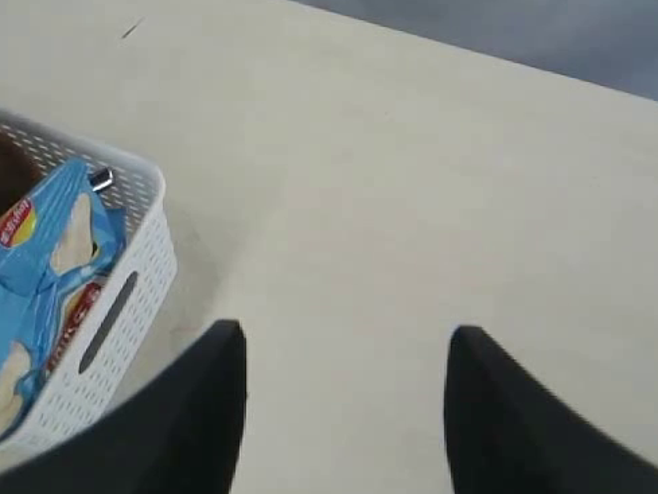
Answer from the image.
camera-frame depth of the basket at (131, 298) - 344 millimeters
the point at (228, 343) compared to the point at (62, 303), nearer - the point at (228, 343)
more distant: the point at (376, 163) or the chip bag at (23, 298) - the point at (376, 163)
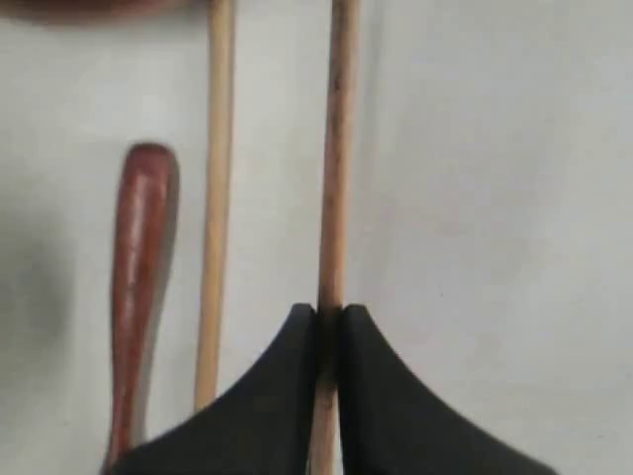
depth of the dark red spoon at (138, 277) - 156 millimeters
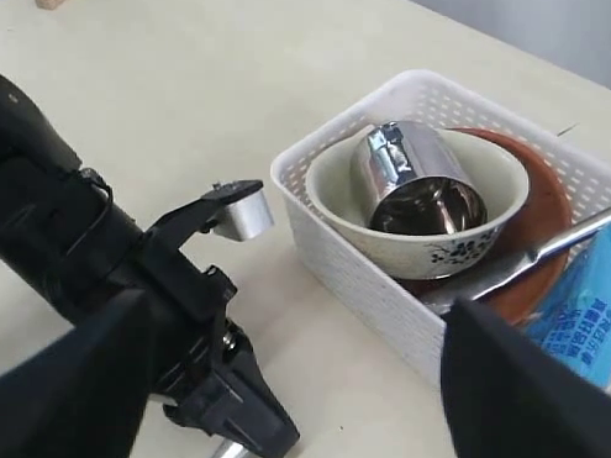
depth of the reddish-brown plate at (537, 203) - 375 millimeters
